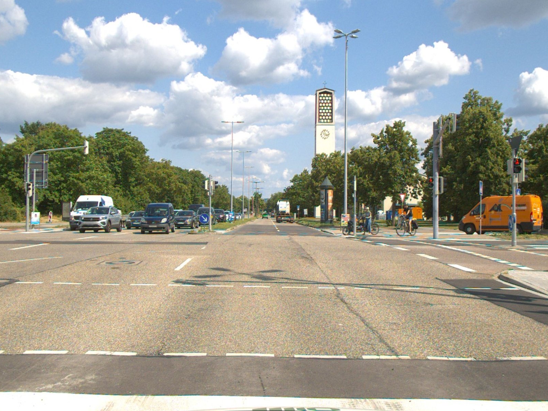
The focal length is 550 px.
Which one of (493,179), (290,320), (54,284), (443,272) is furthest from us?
(493,179)

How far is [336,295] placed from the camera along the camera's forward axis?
9420 millimetres

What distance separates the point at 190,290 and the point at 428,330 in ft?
14.4

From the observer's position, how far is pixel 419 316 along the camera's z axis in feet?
25.5

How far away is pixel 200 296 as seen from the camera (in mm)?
9082

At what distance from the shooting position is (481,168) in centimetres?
5322

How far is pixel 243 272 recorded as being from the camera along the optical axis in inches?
489

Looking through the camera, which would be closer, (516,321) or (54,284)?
(516,321)

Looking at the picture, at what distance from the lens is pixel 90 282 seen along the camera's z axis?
1050 centimetres

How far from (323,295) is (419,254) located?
8355 millimetres

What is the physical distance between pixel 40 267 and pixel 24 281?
8.50 ft

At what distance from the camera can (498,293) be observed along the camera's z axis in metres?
9.86

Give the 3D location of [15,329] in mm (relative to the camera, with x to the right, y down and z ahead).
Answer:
(-3095, 1412, 6583)

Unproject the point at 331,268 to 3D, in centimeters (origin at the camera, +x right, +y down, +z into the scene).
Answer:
(139, 144, 1338)

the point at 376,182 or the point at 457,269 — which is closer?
the point at 457,269

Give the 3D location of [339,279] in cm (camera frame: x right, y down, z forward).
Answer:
(136, 146, 1151)

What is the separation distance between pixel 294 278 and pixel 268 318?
3.99m

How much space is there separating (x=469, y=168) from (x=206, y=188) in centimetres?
3016

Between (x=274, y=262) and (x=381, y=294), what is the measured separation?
5.01m

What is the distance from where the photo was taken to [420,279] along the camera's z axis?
1140 centimetres

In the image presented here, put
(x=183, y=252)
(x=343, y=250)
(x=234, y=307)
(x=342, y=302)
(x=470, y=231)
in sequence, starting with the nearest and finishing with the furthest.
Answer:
1. (x=234, y=307)
2. (x=342, y=302)
3. (x=183, y=252)
4. (x=343, y=250)
5. (x=470, y=231)

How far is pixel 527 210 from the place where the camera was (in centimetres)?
3462

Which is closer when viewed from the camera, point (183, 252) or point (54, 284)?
point (54, 284)
